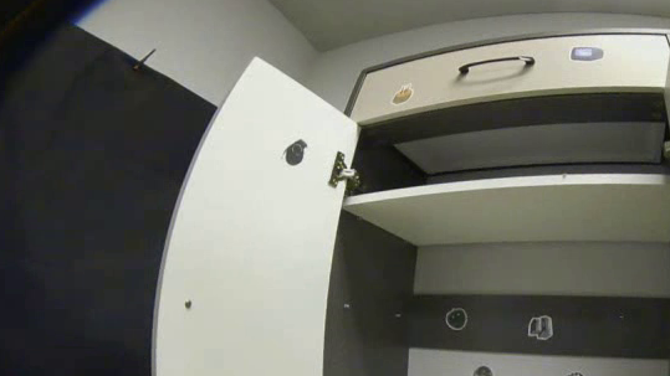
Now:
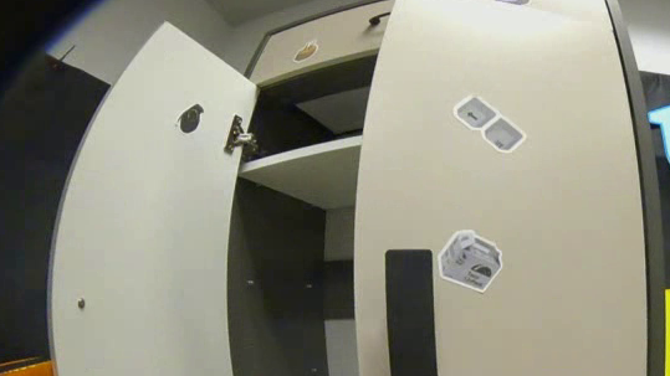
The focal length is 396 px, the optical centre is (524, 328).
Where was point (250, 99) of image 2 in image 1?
[352, 138]
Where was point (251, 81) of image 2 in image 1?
[352, 120]
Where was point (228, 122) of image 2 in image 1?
[331, 157]
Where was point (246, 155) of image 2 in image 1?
[349, 190]
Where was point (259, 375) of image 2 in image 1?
out of view
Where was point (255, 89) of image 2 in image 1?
[356, 128]
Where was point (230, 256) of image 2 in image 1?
[330, 280]
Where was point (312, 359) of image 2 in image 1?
out of view
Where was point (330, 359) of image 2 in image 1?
out of view
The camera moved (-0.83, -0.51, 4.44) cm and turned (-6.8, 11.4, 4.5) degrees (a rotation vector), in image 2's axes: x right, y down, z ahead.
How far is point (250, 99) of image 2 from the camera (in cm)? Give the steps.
Same point in image 1: (352, 138)
Lens distortion: too large to triangulate
Estimated depth ≈ 35.4 cm
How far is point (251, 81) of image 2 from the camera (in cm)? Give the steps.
Same point in image 1: (352, 120)
Lens distortion: too large to triangulate
Estimated depth ≈ 35.0 cm
